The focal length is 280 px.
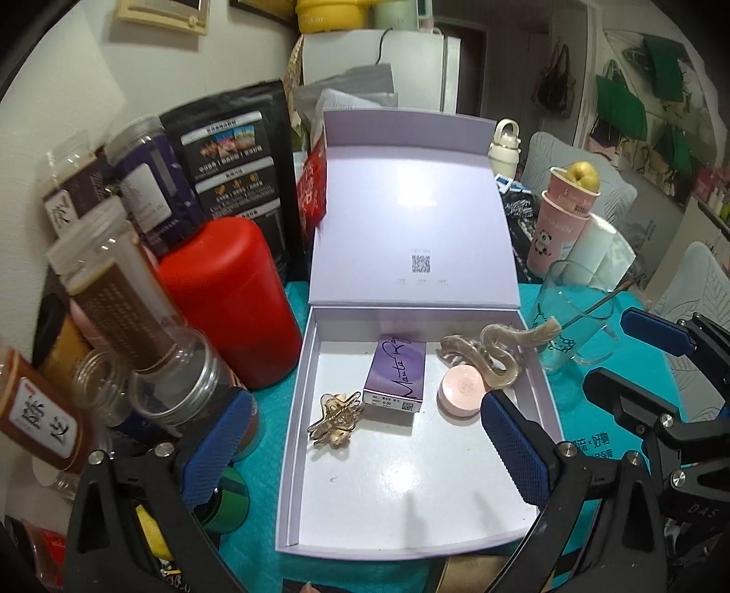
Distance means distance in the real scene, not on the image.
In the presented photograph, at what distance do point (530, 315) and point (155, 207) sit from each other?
1.236 ft

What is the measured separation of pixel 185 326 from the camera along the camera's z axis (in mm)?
167

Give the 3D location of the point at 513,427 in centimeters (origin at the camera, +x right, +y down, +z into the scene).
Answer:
(5.1, 4.0, 7.8)

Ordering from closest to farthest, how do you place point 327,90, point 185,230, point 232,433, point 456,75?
point 232,433, point 185,230, point 327,90, point 456,75

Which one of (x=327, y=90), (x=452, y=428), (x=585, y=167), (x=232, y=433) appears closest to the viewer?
(x=232, y=433)

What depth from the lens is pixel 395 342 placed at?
0.941ft

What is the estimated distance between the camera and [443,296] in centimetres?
27.1

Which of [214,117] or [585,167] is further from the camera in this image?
[585,167]

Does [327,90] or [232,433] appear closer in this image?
[232,433]

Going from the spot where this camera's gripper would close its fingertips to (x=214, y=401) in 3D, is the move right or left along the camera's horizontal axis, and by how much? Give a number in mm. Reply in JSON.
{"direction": "left", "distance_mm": 106}

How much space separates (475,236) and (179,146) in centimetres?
32.5

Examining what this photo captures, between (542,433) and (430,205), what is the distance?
0.276 m

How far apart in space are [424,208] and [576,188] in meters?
0.227

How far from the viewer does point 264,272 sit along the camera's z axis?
0.698 ft

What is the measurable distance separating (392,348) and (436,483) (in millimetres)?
139

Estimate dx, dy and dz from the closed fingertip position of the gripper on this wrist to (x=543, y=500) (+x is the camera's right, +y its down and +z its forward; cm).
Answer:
(5.0, 1.8, -7.9)

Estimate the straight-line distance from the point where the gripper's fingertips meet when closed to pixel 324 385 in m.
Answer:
0.153

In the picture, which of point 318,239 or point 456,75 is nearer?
point 318,239

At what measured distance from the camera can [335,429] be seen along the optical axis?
0.717 ft

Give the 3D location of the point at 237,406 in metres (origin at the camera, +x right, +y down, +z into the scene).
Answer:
(-0.048, 0.038, 0.096)

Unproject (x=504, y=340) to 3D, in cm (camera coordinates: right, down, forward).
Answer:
(13.0, 2.9, 23.3)

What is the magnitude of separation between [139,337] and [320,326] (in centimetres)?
18.6

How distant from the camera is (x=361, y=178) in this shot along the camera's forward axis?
30.8cm

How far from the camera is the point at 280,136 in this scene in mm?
246

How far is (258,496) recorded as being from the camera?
194mm

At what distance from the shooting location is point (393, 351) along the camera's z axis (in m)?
0.272

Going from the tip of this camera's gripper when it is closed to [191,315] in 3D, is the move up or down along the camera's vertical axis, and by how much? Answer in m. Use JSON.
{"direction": "up", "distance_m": 0.030}
